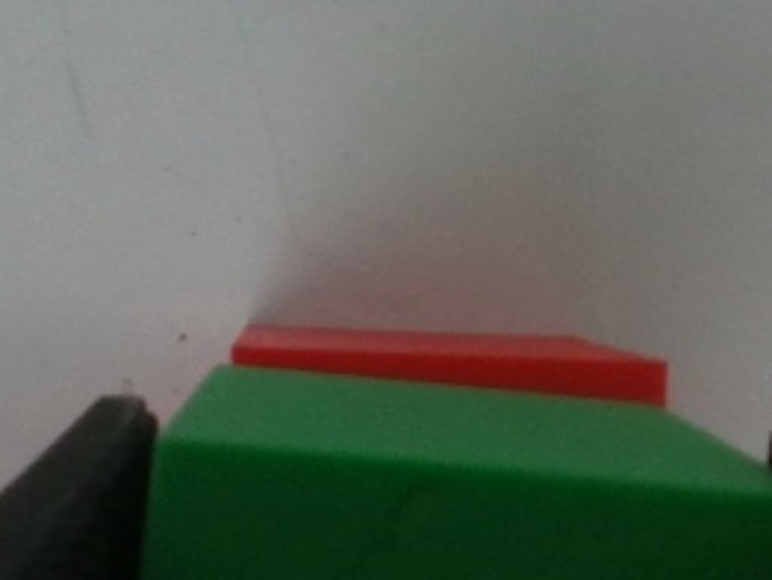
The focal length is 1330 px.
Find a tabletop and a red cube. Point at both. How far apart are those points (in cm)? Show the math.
Tabletop: at (75, 10), depth ≈ 19.7 cm
Red cube: at (452, 357), depth ≈ 19.2 cm
Offset in the image plane ≈ 7.5 cm
Depth offset = 19.7 - 19.2 = 0.5 cm
Total distance = √(offset in the image plane² + depth offset²) = √(7.5² + 0.5²) = 7.5 cm
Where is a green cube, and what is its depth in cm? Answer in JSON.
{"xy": [467, 540], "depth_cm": 10.2}
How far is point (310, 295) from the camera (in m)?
0.199
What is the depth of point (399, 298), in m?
0.200
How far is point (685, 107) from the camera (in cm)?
20.5
